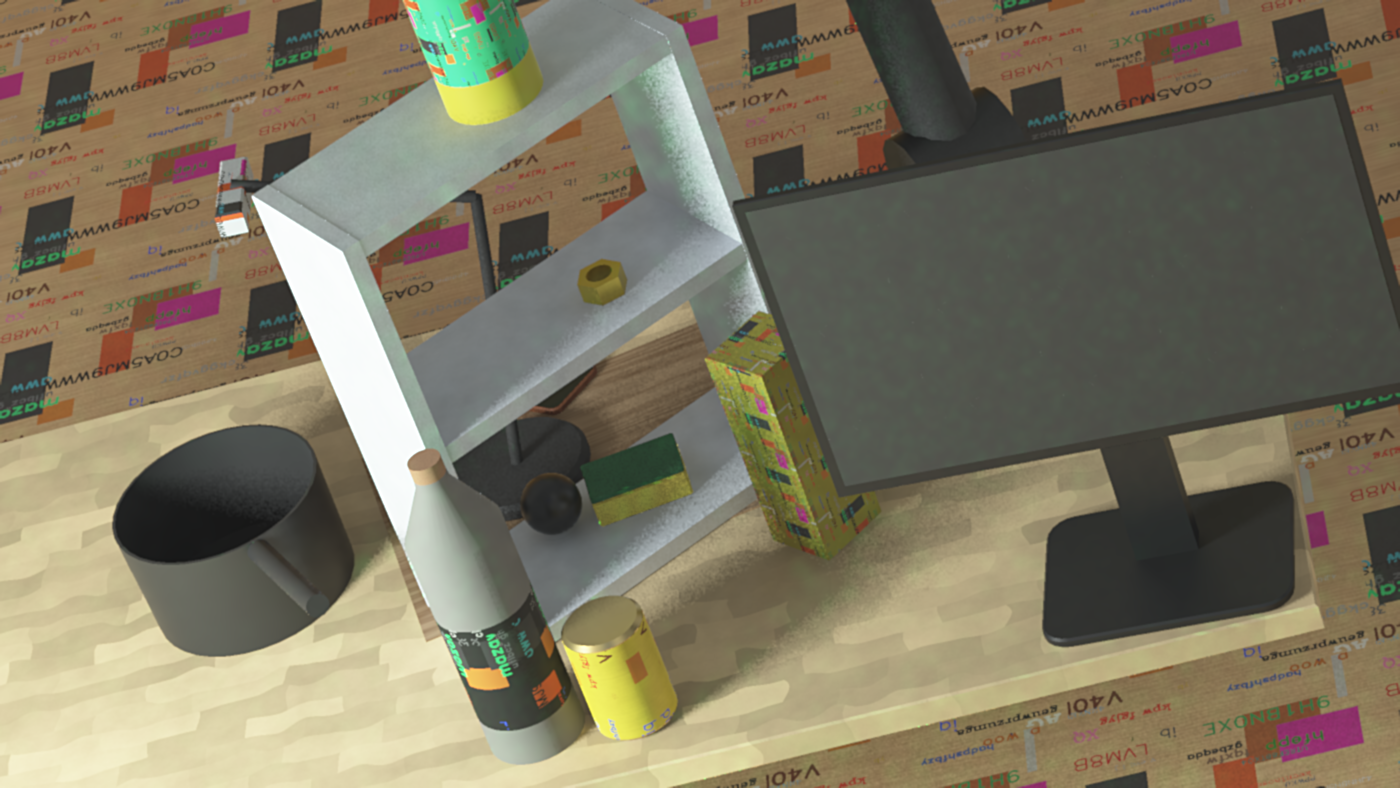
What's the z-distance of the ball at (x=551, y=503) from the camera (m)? 4.86 metres
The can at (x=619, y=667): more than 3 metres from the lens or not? yes
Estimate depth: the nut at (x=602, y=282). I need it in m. 4.74 metres
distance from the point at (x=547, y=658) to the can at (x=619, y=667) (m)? 0.07 metres
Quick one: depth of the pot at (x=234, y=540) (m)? 5.07 metres
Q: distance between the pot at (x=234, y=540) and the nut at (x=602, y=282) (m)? 0.54 metres
